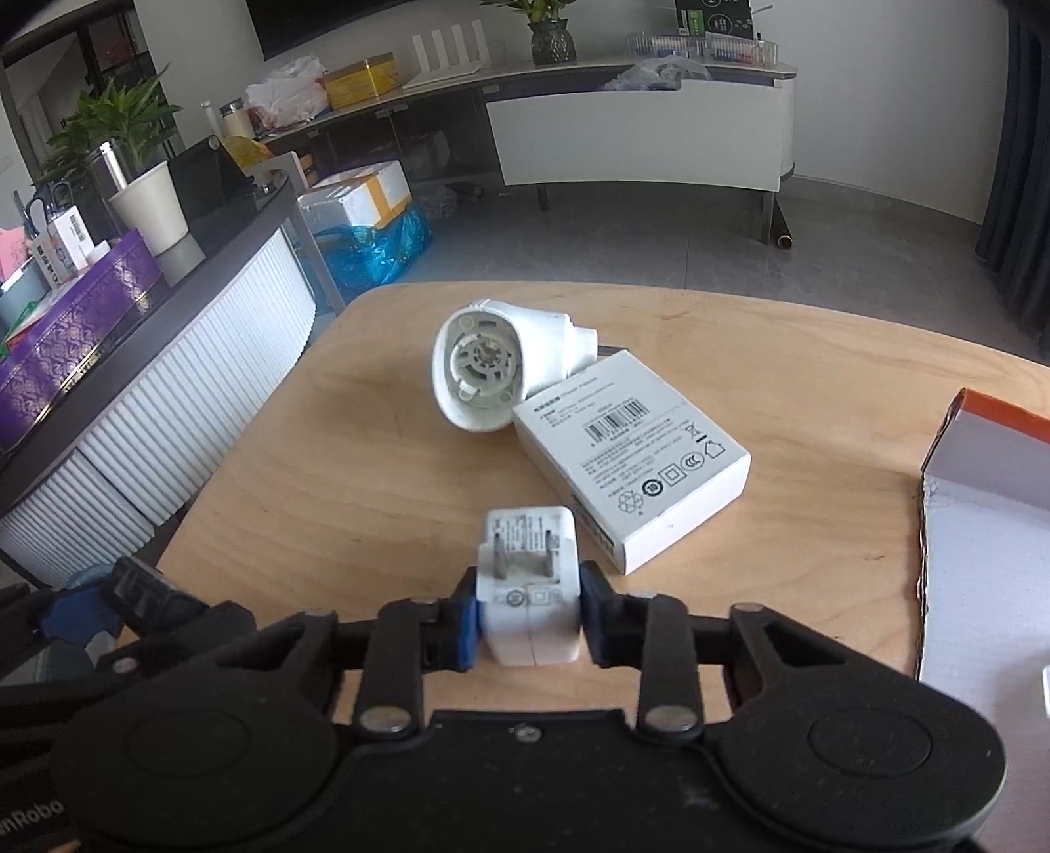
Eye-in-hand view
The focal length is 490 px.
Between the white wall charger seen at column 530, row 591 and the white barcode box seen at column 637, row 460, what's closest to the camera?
the white wall charger
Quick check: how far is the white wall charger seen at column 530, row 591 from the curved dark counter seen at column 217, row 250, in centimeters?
roughly 46.2 centimeters
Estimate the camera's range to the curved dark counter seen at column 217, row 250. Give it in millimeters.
roughly 372 millimeters
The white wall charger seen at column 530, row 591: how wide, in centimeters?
roughly 2.5 centimeters
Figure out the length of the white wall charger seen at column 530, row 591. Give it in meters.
roughly 0.043 meters
